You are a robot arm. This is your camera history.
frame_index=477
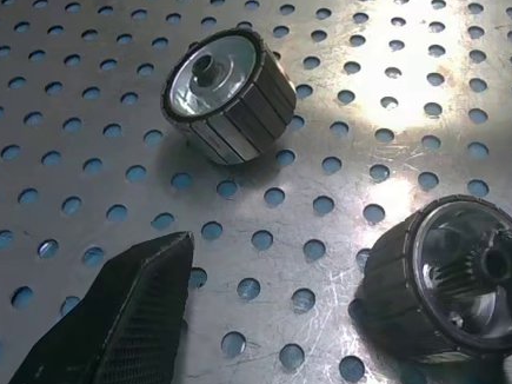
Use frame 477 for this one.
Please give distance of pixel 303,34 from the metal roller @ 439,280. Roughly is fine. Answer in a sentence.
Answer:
It comes to 12 cm.
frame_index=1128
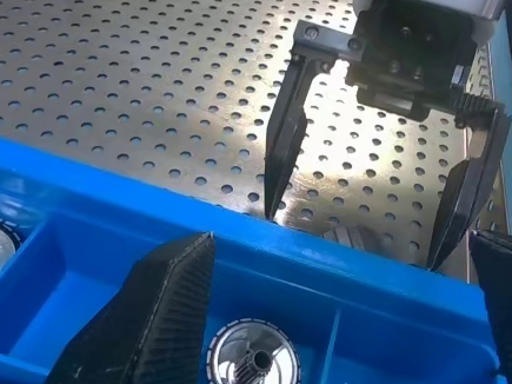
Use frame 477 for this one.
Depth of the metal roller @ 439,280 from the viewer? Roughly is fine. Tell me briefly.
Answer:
Estimated at 9 cm.
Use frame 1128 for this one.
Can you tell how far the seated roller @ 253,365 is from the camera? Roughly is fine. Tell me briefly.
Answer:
Around 15 cm.
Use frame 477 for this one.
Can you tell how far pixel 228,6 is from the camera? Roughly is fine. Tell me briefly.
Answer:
19 cm from the camera.
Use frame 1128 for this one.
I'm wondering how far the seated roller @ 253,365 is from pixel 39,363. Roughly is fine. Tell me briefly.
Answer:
Approximately 8 cm.
